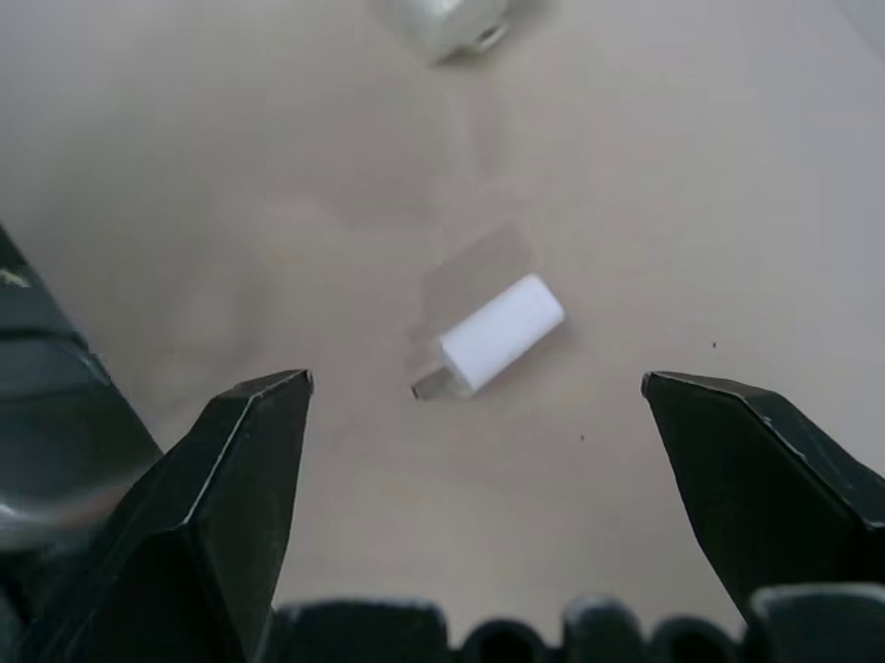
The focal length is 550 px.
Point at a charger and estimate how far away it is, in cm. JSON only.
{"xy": [501, 333], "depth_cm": 19.3}
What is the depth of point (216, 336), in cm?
21.0
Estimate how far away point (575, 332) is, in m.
0.223
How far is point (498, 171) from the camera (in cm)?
23.3
